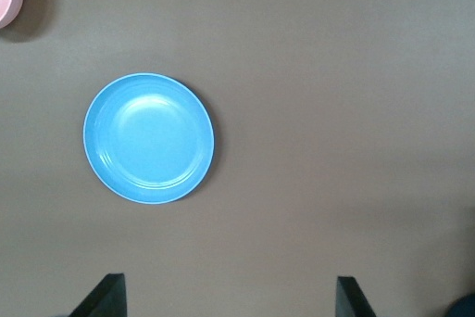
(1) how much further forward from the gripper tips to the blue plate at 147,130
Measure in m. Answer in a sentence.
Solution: The forward distance from the fingertips along the approach axis to the blue plate at 147,130 is 0.401 meters.
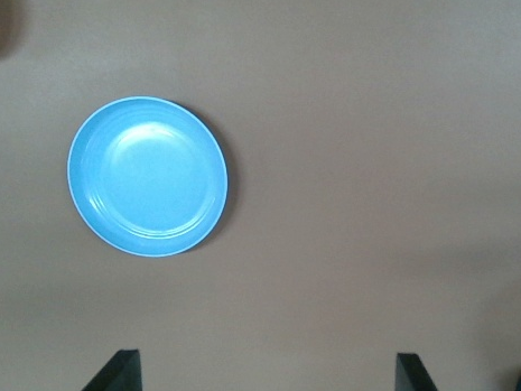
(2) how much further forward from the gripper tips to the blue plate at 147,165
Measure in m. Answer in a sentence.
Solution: The forward distance from the fingertips along the approach axis to the blue plate at 147,165 is 0.394 meters.
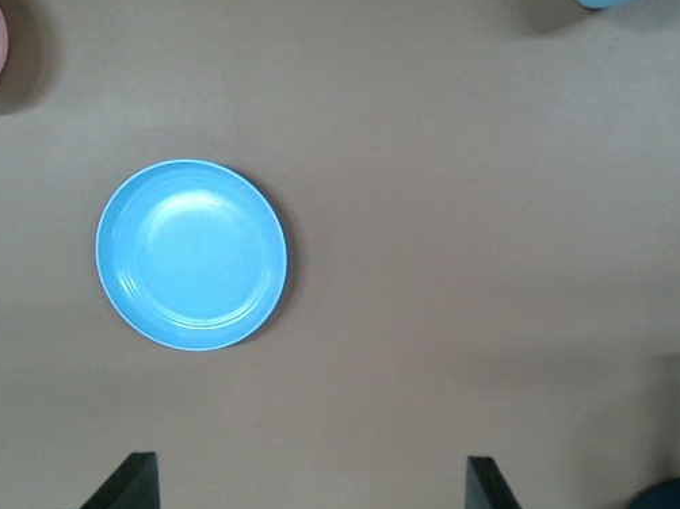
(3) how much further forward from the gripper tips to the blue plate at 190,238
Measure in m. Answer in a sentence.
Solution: The forward distance from the fingertips along the approach axis to the blue plate at 190,238 is 0.400 meters.
